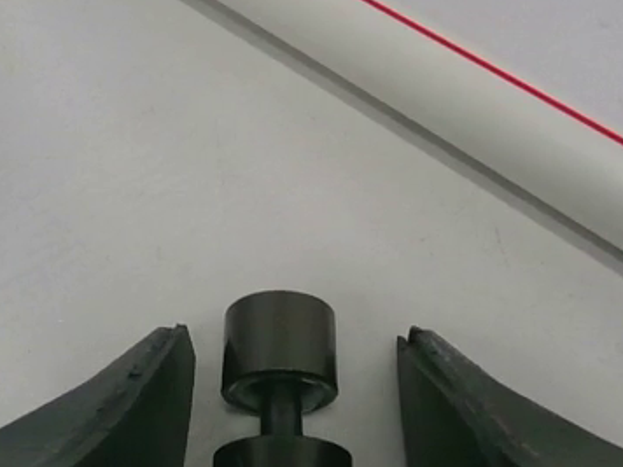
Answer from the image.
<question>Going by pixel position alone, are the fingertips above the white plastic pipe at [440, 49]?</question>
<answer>No.</answer>
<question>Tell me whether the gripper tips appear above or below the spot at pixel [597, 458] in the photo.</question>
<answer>Above.</answer>
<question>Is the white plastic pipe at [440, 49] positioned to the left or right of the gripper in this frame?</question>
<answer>Right.</answer>
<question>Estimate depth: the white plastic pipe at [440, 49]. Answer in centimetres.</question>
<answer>17.8 cm.</answer>
